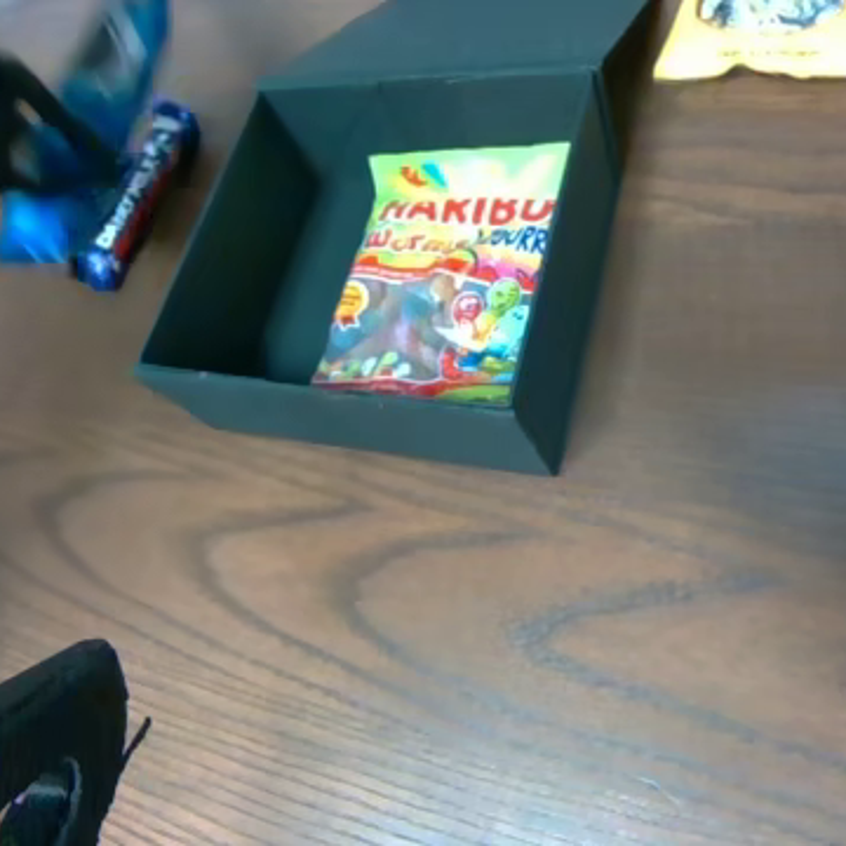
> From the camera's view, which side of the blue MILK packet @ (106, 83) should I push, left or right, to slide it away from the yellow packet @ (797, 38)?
right
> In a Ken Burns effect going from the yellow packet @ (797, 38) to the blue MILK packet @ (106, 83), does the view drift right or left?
left
